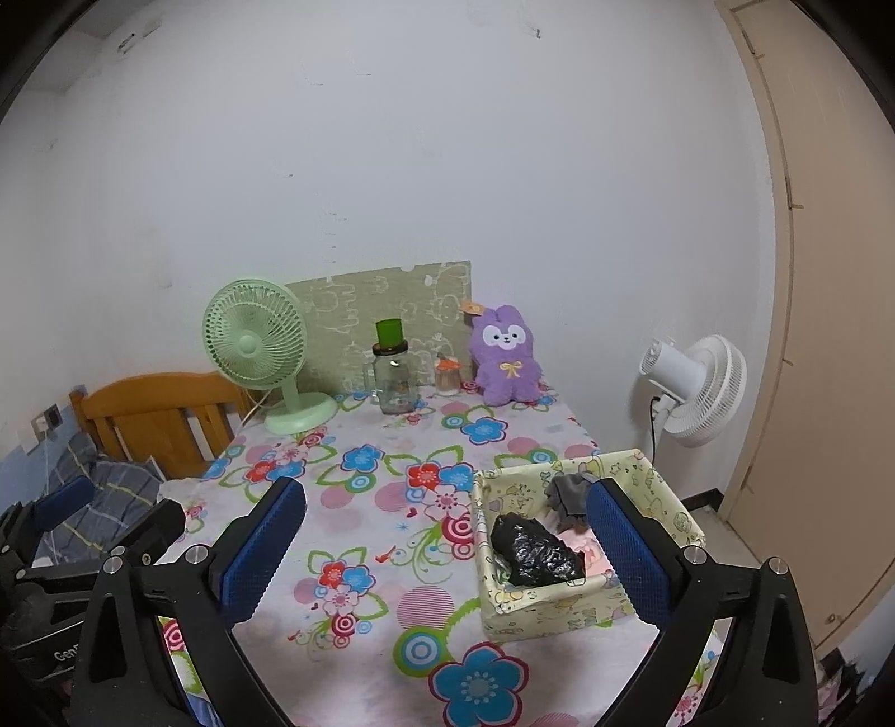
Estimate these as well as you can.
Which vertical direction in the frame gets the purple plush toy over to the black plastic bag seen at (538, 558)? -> down
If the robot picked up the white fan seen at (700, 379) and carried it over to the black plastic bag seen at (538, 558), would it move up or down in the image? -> down
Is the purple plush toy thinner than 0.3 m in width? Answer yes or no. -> yes
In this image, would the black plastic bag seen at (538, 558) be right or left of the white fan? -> left
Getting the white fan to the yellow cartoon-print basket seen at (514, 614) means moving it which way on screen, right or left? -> left
